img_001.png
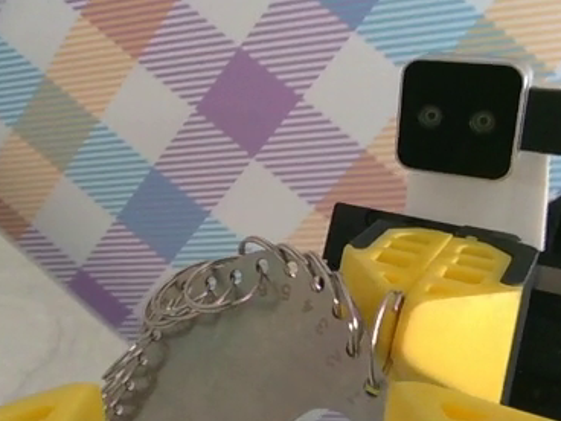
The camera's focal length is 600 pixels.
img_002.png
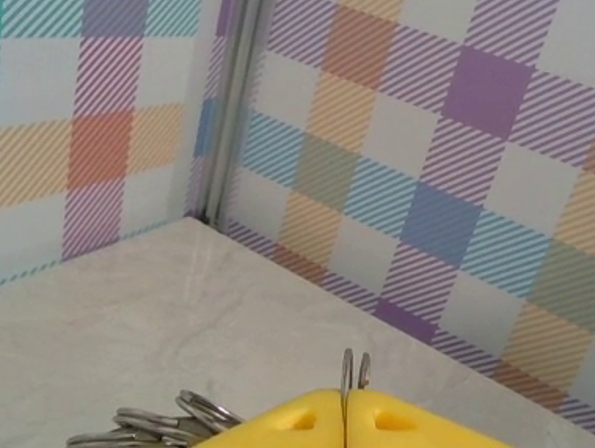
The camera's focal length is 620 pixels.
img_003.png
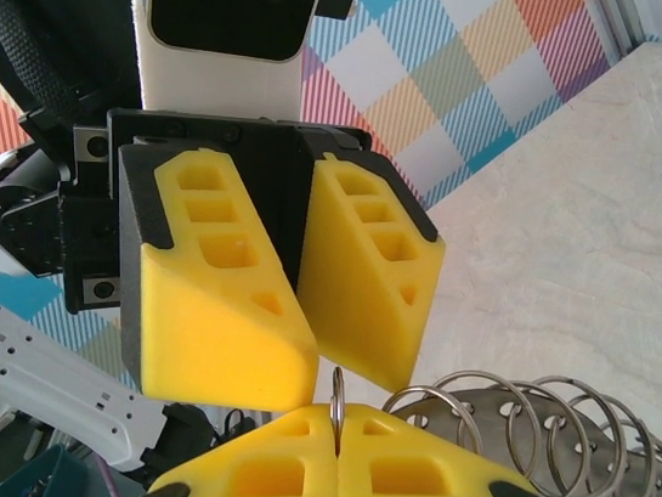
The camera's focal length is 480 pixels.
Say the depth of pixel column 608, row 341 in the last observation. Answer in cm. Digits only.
40.7

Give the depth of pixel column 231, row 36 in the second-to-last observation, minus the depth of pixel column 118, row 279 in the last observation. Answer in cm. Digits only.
68.4

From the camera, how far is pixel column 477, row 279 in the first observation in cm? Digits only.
16.6

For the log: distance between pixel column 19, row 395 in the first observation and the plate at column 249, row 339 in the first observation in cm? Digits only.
47.2

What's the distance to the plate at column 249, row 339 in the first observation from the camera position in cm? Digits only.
16.1

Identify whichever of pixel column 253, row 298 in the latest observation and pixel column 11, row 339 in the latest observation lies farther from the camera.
pixel column 11, row 339 in the latest observation

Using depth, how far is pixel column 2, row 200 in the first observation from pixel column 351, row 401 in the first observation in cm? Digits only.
72.7

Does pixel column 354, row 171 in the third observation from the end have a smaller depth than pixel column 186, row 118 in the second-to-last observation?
yes

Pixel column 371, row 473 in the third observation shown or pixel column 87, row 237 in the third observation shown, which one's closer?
pixel column 371, row 473 in the third observation shown

